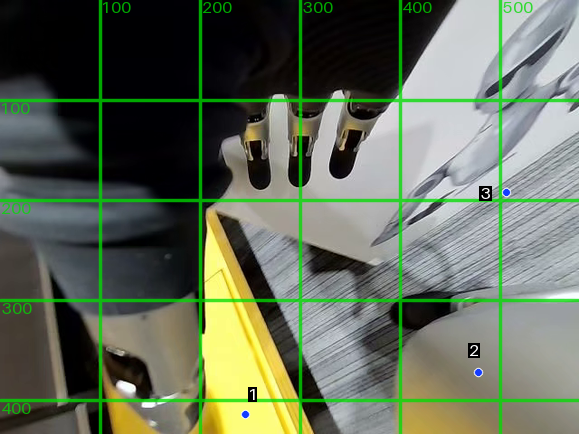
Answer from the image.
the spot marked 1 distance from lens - 0.448 meters
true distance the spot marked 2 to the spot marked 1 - 0.441 meters
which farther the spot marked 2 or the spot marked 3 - the spot marked 3
